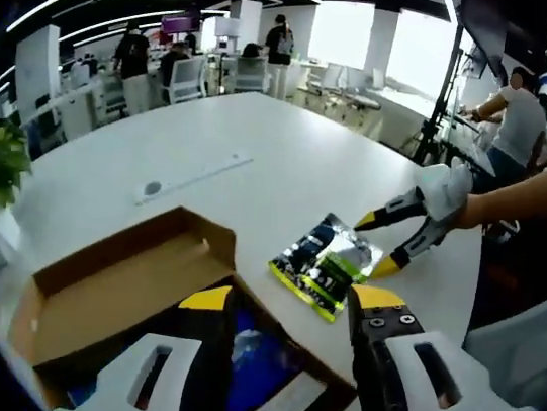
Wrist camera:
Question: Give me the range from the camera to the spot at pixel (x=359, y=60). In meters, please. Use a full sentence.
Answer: The spot at pixel (x=359, y=60) lies at roughly 3.72m from the camera.

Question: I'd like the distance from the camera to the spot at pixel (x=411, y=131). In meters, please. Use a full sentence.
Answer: Measured from the camera, the spot at pixel (x=411, y=131) is 1.69m away.

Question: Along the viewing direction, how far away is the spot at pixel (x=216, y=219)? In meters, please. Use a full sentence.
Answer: The range from the camera to the spot at pixel (x=216, y=219) is 0.35m.

